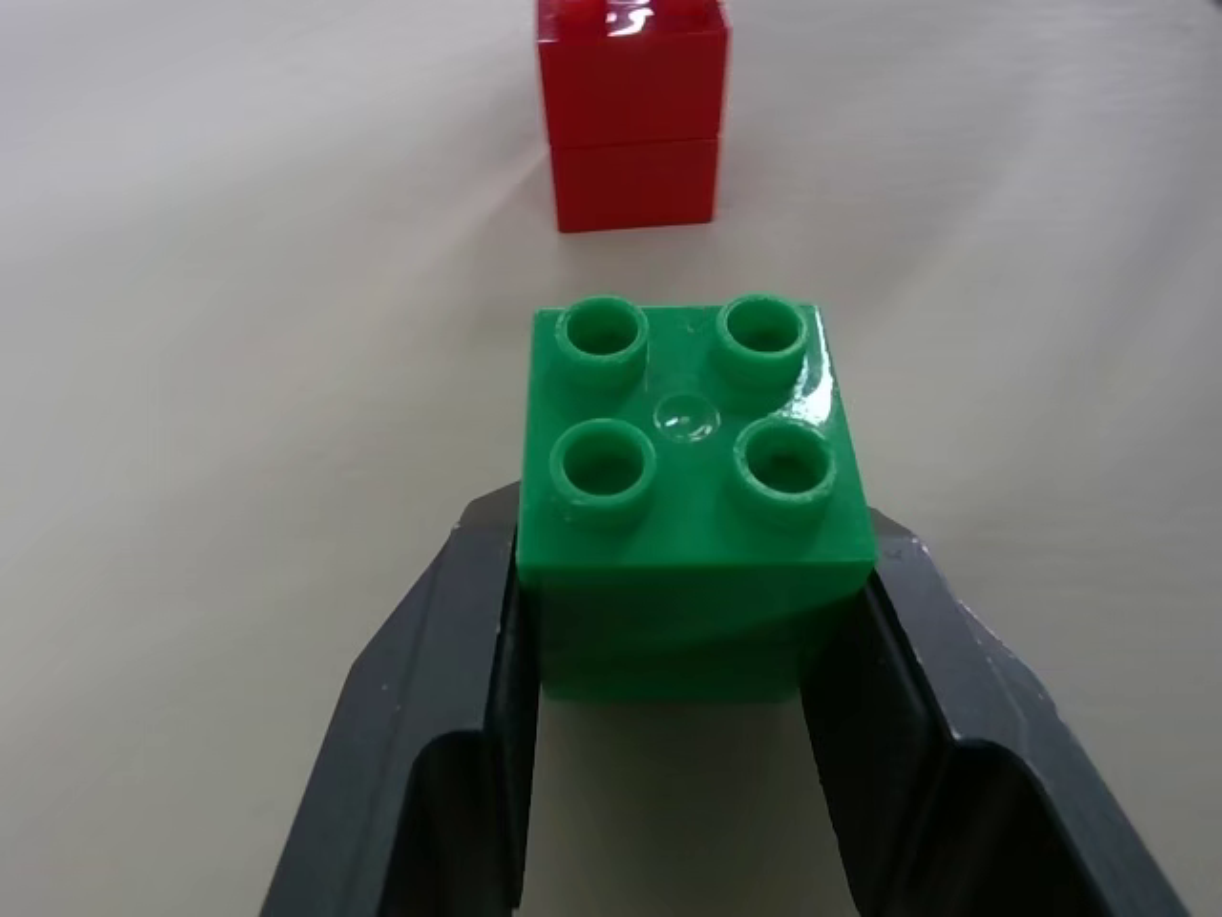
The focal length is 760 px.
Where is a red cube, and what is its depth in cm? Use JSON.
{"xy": [634, 115], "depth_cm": 13.2}
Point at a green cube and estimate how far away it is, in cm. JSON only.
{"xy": [690, 490], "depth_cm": 7.0}
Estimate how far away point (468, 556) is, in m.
0.072
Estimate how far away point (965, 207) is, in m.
0.146
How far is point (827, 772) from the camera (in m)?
0.076
